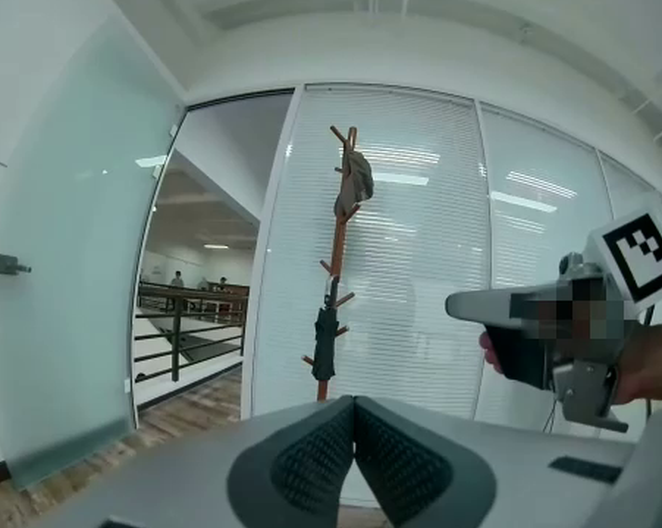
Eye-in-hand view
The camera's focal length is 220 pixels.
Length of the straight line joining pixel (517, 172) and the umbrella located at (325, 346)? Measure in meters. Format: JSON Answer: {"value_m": 1.255}
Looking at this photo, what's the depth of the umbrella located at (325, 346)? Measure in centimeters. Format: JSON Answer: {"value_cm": 62.3}
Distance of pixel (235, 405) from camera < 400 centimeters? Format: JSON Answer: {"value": true}
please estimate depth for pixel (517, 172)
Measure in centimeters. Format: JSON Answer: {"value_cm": 89.7}
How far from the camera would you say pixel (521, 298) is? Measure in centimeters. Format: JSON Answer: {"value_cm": 14.0}
